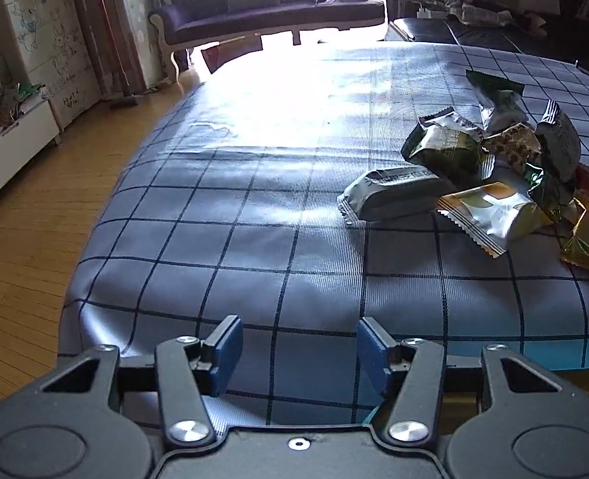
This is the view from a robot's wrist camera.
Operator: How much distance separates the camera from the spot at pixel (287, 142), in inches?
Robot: 11.8 in.
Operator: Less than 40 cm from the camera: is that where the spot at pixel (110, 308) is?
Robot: Yes.
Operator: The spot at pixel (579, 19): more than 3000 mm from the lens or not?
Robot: No.
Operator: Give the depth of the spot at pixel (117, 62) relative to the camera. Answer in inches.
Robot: 87.6 in.
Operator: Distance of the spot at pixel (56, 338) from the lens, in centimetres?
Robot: 92.4 cm.
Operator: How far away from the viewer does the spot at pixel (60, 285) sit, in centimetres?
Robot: 108.7 cm.
